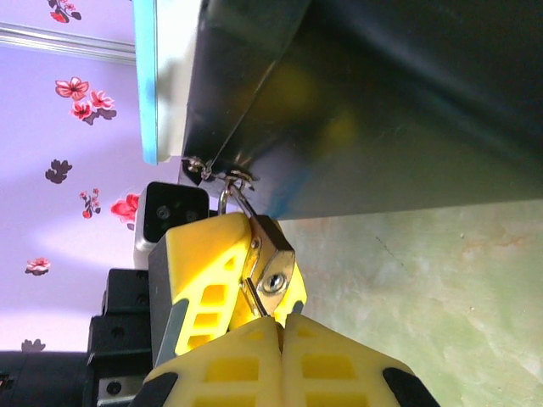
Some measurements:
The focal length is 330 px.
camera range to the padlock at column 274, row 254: 4.4 inches
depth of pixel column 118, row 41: 30.7 inches
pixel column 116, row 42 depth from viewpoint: 30.7 inches
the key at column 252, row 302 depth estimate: 4.8 inches
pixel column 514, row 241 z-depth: 5.5 inches
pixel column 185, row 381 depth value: 2.4 inches
